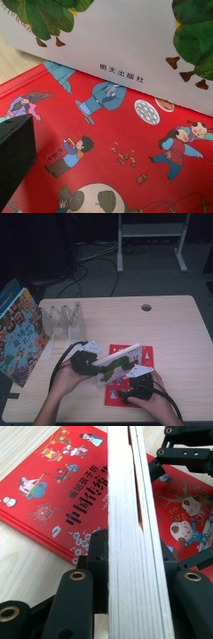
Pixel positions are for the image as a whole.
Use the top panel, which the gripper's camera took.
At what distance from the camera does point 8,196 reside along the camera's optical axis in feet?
0.204

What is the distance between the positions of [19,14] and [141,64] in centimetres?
7.1

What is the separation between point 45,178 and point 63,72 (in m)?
0.062

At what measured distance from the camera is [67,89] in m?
0.114

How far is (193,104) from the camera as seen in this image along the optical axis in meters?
0.099

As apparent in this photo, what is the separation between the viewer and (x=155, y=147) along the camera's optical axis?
0.319ft

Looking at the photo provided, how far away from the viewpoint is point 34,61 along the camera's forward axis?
0.449 ft

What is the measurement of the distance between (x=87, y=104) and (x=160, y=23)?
2.22 inches

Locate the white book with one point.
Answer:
(134, 40)

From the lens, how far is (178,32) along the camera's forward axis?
0.241 ft

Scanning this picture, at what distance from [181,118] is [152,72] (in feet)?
0.103

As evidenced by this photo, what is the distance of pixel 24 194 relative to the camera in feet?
0.288

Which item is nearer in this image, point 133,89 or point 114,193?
point 114,193

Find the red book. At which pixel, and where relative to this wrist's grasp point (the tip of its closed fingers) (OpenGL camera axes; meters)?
[112,133], offset (-0.007, -0.008, 0.011)

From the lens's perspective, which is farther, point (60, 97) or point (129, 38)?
point (60, 97)

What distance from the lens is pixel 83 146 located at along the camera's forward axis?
0.098 metres

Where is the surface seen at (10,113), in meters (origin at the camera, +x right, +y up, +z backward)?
(-0.053, -0.004, -0.107)

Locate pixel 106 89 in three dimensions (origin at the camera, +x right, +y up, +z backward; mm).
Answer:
(0, 10, -113)
